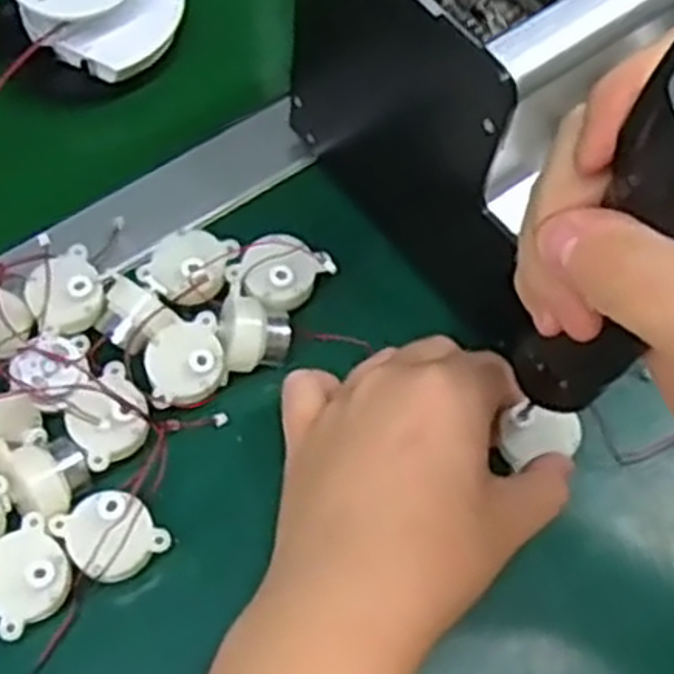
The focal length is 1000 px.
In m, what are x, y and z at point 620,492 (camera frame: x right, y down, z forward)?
(0.117, 0.064, 0.418)

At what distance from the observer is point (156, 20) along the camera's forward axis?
495 millimetres

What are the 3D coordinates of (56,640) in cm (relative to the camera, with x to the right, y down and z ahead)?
(-10.6, 11.5, 37.7)

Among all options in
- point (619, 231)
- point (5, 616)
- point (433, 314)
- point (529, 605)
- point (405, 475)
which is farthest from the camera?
point (433, 314)

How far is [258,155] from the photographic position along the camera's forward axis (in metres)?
0.503

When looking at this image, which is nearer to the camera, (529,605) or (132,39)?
(529,605)

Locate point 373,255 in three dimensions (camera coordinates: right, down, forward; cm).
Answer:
(1.7, -3.8, 46.1)

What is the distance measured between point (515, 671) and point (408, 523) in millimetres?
111

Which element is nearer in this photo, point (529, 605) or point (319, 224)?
point (529, 605)

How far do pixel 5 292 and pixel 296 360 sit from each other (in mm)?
125

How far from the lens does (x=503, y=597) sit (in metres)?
0.399

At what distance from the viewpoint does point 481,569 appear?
33.0 centimetres

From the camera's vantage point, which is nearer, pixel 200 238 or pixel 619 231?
pixel 619 231

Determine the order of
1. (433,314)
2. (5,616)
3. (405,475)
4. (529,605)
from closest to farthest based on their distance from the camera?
(405,475) < (5,616) < (529,605) < (433,314)

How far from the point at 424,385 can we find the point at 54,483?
149 mm

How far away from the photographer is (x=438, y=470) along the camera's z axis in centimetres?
32.7

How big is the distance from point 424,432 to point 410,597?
53mm

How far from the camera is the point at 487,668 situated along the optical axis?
1.272 feet

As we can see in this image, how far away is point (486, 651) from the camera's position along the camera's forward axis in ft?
1.281

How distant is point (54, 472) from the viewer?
0.379m

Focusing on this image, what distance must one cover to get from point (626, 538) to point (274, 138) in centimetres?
25.6

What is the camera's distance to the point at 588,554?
408mm

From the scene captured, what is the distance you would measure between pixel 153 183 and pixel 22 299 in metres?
0.089
